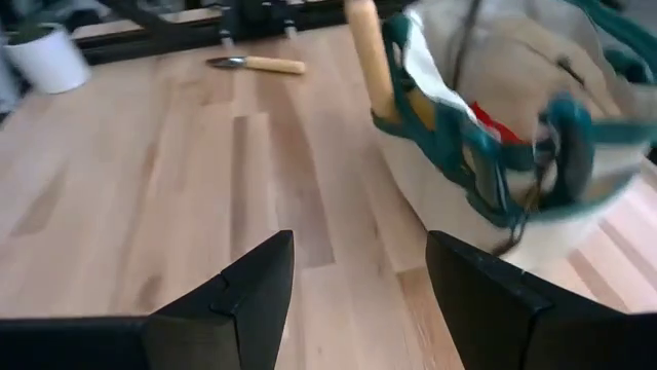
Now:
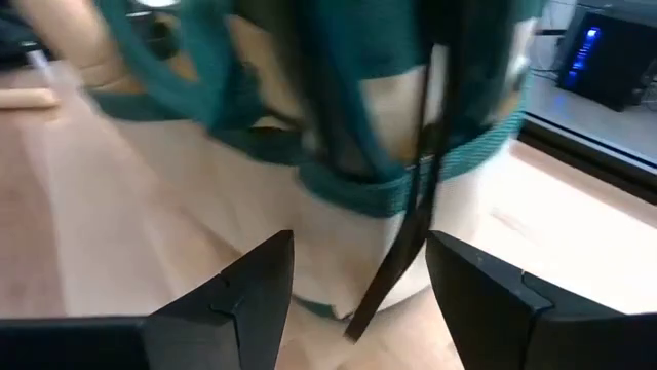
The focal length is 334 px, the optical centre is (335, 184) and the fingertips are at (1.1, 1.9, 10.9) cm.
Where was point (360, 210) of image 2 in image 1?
[491, 221]
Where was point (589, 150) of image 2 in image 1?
out of view
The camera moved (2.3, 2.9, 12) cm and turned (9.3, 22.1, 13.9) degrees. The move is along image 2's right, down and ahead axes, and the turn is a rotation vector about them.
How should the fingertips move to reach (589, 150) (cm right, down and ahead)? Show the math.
Match in image 1: out of view, so can't triangulate
Depth ≈ 24.0 cm
Right of the camera ≈ 18.5 cm
Down from the camera ≈ -2.5 cm
Offset = (right, down, depth) - fingertips = (18.5, -2.5, 24.0) - (1.1, 1.9, 10.9) = (17.4, -4.4, 13.1) cm
Between the fingers? no
